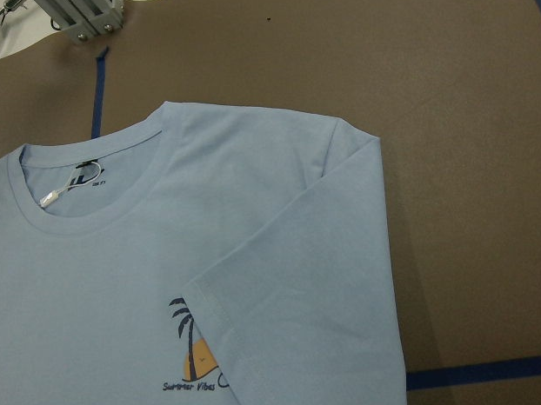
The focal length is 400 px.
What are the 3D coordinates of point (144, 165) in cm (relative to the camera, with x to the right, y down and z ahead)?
(-11.3, -3.3, 36.2)

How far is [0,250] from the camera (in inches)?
14.76

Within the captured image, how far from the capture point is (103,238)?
345mm

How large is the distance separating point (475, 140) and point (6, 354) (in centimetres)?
40.2

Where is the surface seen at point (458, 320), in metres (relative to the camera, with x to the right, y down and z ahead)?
(0.115, 0.072, 0.244)

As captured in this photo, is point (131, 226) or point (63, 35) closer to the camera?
point (131, 226)

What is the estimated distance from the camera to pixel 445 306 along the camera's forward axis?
9.82 inches

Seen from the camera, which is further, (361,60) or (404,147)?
(361,60)

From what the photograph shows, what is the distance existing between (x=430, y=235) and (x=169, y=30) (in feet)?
1.081

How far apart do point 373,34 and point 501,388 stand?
279mm

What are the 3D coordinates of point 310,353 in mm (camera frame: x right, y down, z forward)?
(25, 96, 256)

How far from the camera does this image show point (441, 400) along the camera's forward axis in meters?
0.231

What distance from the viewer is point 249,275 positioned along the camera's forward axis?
29.2cm

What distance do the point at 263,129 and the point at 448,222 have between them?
0.529ft

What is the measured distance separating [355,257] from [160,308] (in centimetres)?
15.1

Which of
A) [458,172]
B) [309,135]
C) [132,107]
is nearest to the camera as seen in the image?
[458,172]

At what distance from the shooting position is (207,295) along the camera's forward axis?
29.3cm

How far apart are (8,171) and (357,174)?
1.147ft

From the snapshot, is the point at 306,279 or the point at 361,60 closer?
the point at 306,279

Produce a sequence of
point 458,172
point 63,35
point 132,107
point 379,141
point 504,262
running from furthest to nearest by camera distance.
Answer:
point 63,35 > point 132,107 > point 379,141 > point 458,172 > point 504,262

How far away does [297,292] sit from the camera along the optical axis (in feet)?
0.901

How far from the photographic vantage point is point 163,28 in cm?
42.4

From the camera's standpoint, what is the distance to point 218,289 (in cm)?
29.3
